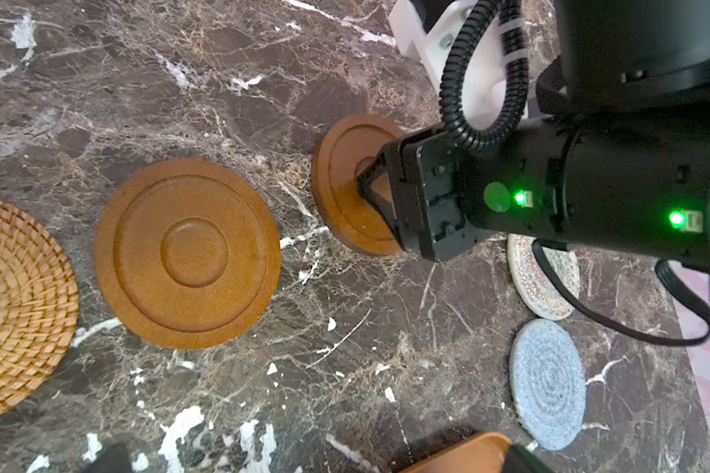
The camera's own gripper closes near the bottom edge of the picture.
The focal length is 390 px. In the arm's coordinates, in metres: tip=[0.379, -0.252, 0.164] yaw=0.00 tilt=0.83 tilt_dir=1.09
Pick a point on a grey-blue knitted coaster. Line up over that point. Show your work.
Grey-blue knitted coaster: at (547, 370)
Going straight down, the gripper lands at: (191, 402)
Offset right in the picture ≈ 0.323 m
Offset up in the picture ≈ 0.009 m
Picture right, in the arm's axes = (cos(yaw), sin(yaw)) = (cos(0.00), sin(0.00)) = (1.000, 0.000)
Picture up, in the arm's axes = (-sin(yaw), cos(yaw)) = (0.000, 1.000)
Move = offset right × picture right + offset up × picture up = 0.323 × (1.000, 0.000) + 0.009 × (0.000, 1.000) = (0.323, 0.009) m
Target = tip + move = (0.379, -0.252) + (0.323, 0.009) = (0.702, -0.243) m
Length of the move = √(0.323² + 0.009²) = 0.323 m
Lined up to begin with (within 0.02 m)? 0.323 ≥ 0.02, so no
